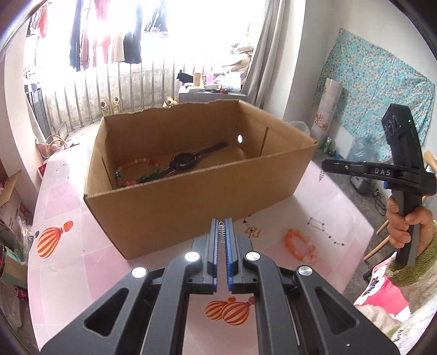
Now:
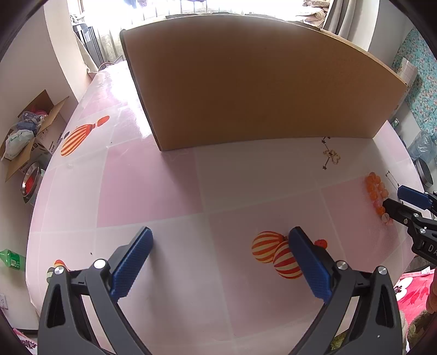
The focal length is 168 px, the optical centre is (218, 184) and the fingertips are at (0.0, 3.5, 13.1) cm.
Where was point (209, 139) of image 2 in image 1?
[159, 247]
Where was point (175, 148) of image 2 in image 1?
[137, 256]
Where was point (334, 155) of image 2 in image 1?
[254, 231]
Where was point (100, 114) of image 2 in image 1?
[63, 217]
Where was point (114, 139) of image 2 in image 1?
[85, 247]
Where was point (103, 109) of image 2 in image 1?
[64, 212]
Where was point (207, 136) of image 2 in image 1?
[157, 246]
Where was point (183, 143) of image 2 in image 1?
[142, 253]
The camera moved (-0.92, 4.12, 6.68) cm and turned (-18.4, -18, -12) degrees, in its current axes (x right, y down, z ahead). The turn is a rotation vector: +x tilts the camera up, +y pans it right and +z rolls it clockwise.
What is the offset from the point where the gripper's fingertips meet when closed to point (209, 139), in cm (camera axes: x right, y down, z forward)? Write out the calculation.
In image 1: (159, 247)
Lens distortion: too large to triangulate
Estimated depth ~ 14.3 cm
Right of the camera = (x - centre x) * depth / focal length = (209 - 218) * 14.3 / 168 = -0.8 cm
Down from the camera = (y - centre y) * depth / focal length = (139 - 184) * 14.3 / 168 = -3.8 cm
Offset = (right, down, depth) - fingertips = (-0.8, -3.8, 14.3) - (0.0, 3.5, 13.1) = (-0.8, -7.3, 1.2) cm
Is that point where the fingertips would close? no
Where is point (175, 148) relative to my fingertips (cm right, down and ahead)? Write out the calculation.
In image 1: (137, 256)
Lens distortion: too large to triangulate
Estimated depth ~ 14.7 cm
Right of the camera = (x - centre x) * depth / focal length = (175 - 218) * 14.7 / 168 = -3.8 cm
Down from the camera = (y - centre y) * depth / focal length = (148 - 184) * 14.7 / 168 = -3.1 cm
Offset = (right, down, depth) - fingertips = (-3.8, -3.1, 14.7) - (0.0, 3.5, 13.1) = (-3.8, -6.6, 1.6) cm
Is that point where the fingertips would close? no
